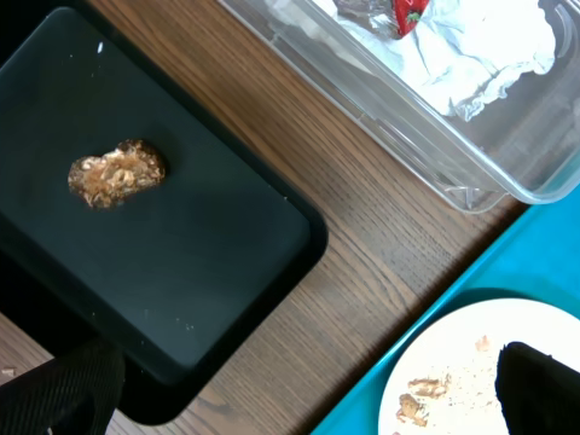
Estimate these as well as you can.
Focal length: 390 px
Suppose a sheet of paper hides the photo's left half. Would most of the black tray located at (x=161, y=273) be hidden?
yes
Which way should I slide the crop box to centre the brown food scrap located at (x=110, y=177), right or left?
left
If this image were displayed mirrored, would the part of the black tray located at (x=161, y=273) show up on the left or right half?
right
